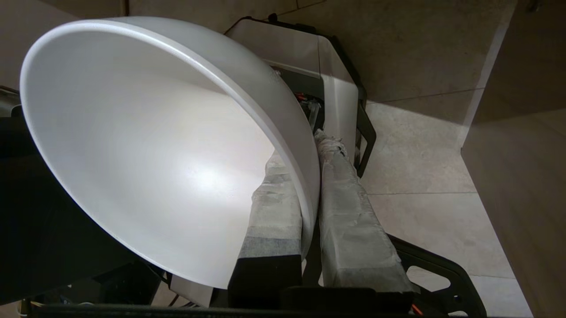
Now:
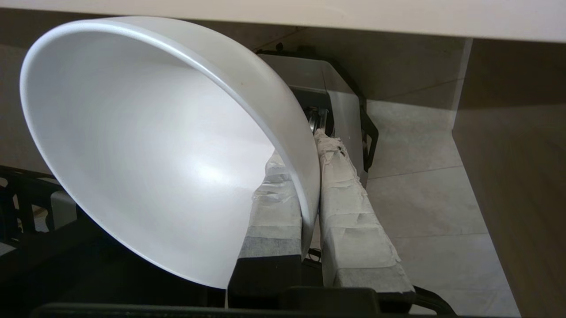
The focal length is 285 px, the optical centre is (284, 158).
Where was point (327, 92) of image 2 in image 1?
[321, 76]
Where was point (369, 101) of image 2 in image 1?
[368, 103]
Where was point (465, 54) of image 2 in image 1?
[490, 60]
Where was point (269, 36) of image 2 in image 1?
[264, 11]
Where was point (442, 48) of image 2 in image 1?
[462, 49]
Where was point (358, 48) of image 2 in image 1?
[365, 37]
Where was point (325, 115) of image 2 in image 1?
[317, 110]
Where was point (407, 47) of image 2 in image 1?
[422, 43]
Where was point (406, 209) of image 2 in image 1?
[394, 235]
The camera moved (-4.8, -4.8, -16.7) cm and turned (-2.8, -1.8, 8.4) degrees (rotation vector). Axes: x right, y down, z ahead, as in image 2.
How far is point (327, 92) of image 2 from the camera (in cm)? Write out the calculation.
In image 1: (321, 76)
Lens distortion: small
With the camera's turn undone = (321, 76) rotated by (2.8, 1.8, -8.4) degrees = (317, 55)
Shift in y = 55 − 92 = -37 px
Pixels from centre = 55 − 158 = -103 px
Depth = (focal length × move down − pixels from centre × move ahead) ÷ shift = (285 × (-4.8) − (-103) × (-16.7)) ÷ (-37) = (-1368 − 1720.1) ÷ (-37) = -3088.1 ÷ (-37) = 83.5 cm
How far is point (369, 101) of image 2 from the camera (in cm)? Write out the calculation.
In image 1: (368, 103)
Lens distortion: small
With the camera's turn undone = (368, 103) rotated by (2.8, 1.8, -8.4) degrees = (369, 75)
Shift in y = 75 − 101 = -26 px
Pixels from centre = 75 − 158 = -83 px
Depth = (focal length × move down − pixels from centre × move ahead) ÷ shift = (285 × (-4.8) − (-83) × (-16.7)) ÷ (-26) = (-1368 − 1386.1) ÷ (-26) = -2754.1 ÷ (-26) = 105.9 cm
